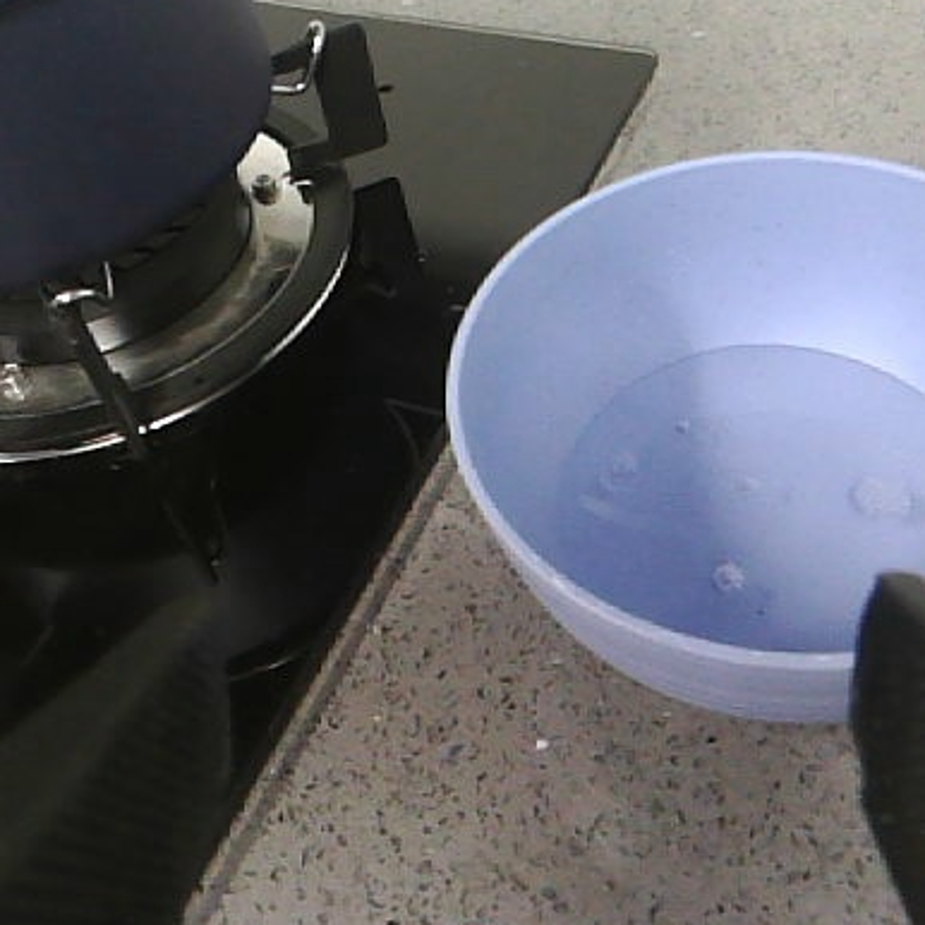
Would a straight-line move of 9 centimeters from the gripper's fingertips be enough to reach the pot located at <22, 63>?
no

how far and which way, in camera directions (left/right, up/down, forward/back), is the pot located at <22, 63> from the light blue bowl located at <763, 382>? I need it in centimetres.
left 18.0 centimeters; up 7.4 centimeters; back 5.6 centimeters

